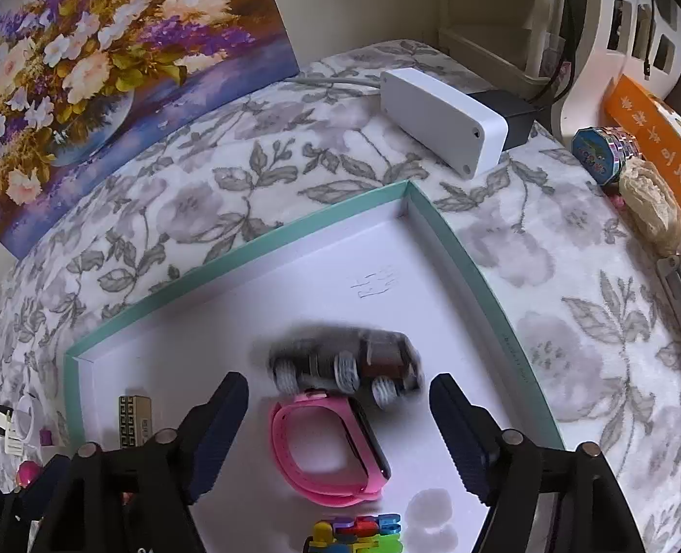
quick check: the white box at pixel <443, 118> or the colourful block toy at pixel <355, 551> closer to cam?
The colourful block toy
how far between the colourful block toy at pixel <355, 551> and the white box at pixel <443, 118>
0.256 m
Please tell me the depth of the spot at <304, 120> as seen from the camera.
0.259 m
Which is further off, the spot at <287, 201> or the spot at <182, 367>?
The spot at <287, 201>
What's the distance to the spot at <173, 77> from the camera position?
0.259 m
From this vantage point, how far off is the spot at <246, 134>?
0.268 m
